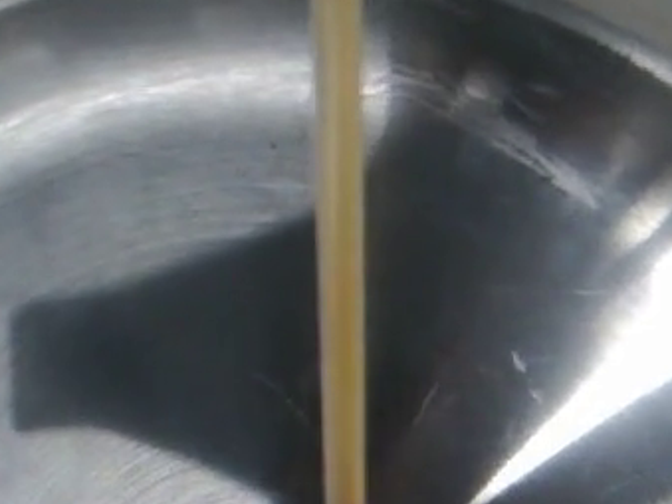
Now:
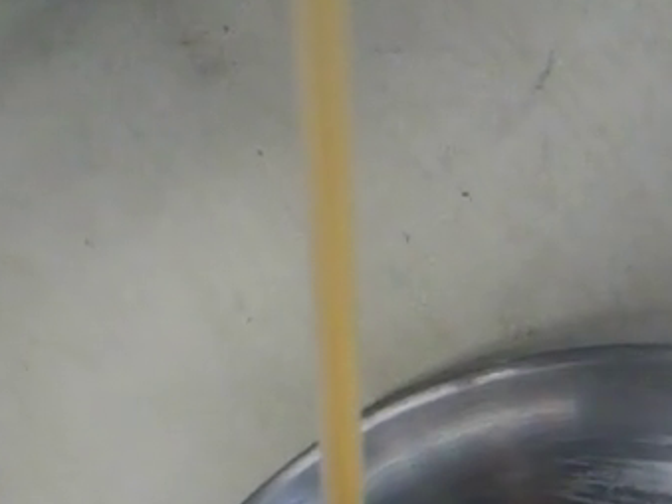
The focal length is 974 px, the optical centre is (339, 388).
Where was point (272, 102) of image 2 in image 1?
out of view
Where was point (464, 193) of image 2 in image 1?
out of view
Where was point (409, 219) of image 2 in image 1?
out of view
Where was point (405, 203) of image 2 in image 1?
out of view
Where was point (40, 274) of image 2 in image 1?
out of view
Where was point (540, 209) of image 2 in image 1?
out of view
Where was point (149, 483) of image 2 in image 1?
out of view
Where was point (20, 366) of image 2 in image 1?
out of view
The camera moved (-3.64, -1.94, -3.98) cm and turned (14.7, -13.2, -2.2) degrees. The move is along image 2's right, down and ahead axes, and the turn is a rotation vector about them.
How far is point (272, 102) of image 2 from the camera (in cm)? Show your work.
Match in image 1: out of view, so can't triangulate
Depth ≈ 23.2 cm
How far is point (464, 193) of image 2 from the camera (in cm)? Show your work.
Match in image 1: out of view, so can't triangulate
Depth ≈ 21.5 cm
